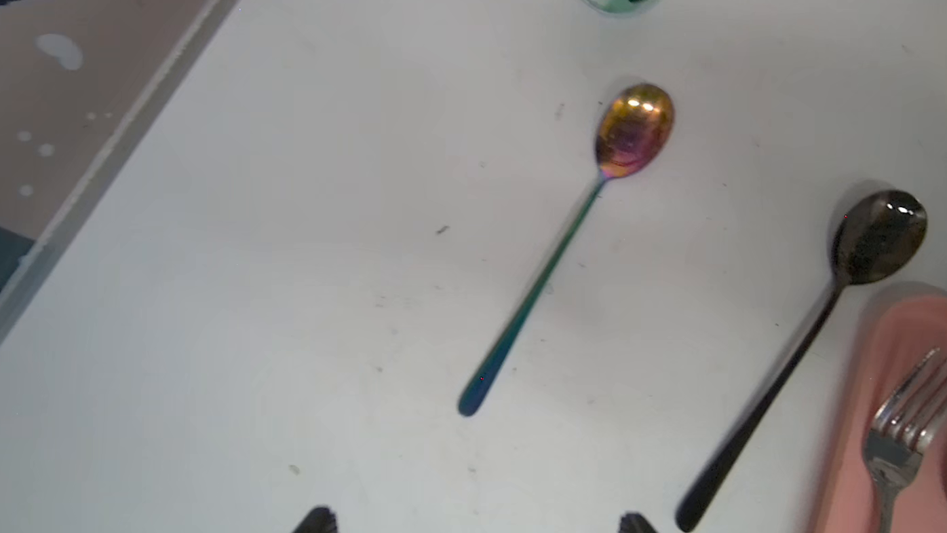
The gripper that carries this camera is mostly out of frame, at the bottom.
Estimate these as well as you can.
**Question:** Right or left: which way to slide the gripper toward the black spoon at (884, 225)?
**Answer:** right

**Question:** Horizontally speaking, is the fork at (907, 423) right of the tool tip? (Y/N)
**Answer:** Y

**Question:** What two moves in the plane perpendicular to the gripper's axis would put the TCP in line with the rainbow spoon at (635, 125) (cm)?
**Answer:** right 9.1 centimetres, up 3.8 centimetres

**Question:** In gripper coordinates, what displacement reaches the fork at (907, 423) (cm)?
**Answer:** right 21.4 centimetres, down 7.9 centimetres, forward 11.0 centimetres

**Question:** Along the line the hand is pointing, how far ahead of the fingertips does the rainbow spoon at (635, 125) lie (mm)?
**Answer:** approximately 213 millimetres

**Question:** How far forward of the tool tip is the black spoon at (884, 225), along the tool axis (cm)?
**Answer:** approximately 17.2 centimetres

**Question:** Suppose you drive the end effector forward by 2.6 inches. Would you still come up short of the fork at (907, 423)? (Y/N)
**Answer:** Y

